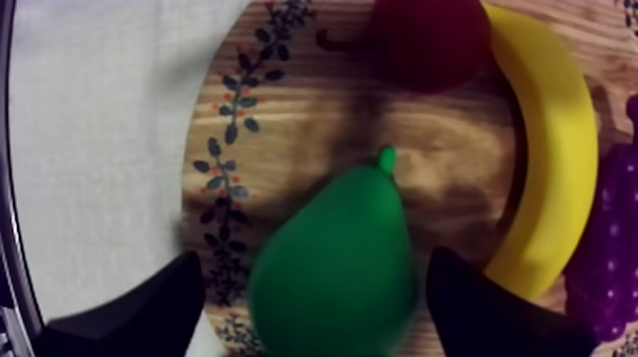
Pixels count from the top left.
I'd like the distance from the camera to the green pear at (332, 267). Reply in plain English. The camera is separated from the green pear at (332, 267) by 4.4 inches.
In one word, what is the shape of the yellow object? Curved
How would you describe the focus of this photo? Soft and slightly blurry
The surface at (13, 202) closer than the surface at (319, 261)? Reply YES or NO. NO
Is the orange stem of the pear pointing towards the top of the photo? The stem does point towards the top, but it is green rather than orange.
Compare the small red fruit at (428, 39) with the round wooden board at (447, 161): which one is closer to the camera? Reply in plain English. Out of the small red fruit at (428, 39) and the round wooden board at (447, 161), closest to the camera is the small red fruit.
